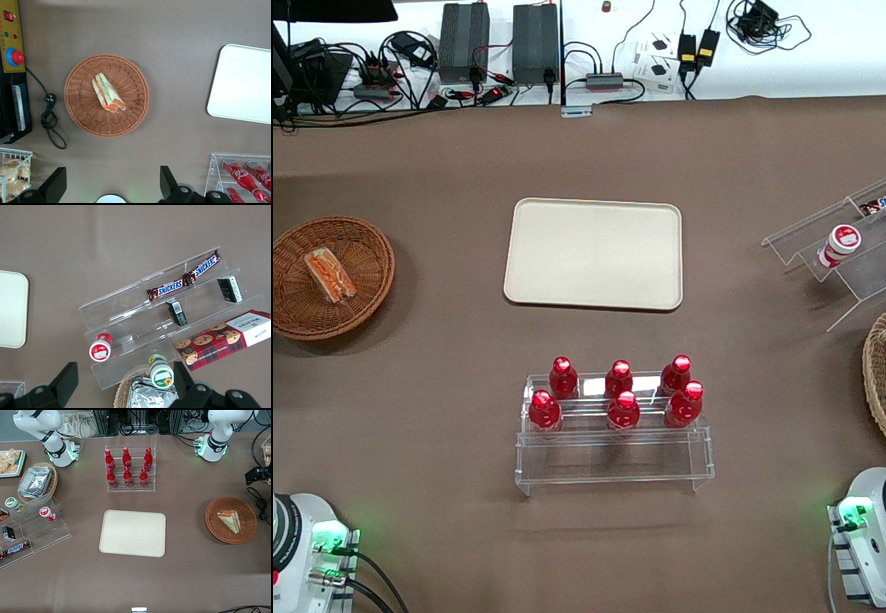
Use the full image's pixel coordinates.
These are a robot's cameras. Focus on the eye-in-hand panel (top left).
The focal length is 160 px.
the point at (153, 180)–the sandwich located at (107, 94) distance - 42.6 centimetres
more remote of the sandwich located at (107, 94) and the point at (111, 186) - The point at (111, 186)
depth to the point at (29, 136) - 65.1 centimetres
the point at (153, 180) distance from viewpoint - 68.4 centimetres
